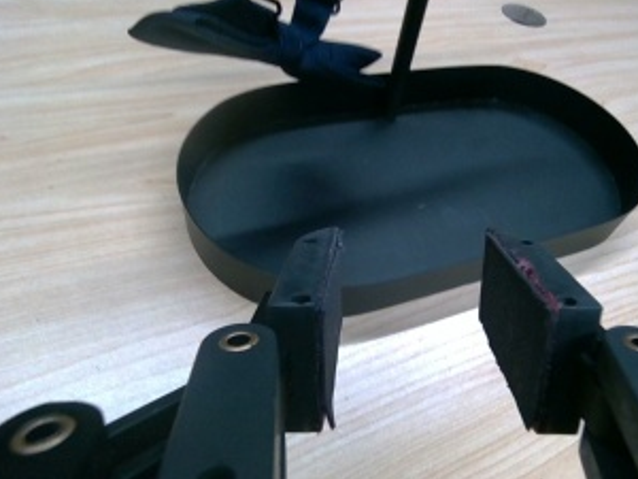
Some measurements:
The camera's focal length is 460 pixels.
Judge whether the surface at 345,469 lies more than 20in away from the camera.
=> nope
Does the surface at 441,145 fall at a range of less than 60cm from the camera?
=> yep
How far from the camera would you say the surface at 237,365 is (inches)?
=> About 2.6in.
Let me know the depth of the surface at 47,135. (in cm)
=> Maybe 28.8cm.
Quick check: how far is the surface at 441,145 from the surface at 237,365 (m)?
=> Just about 0.281m.
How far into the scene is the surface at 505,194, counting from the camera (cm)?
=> The depth is 29.2cm.
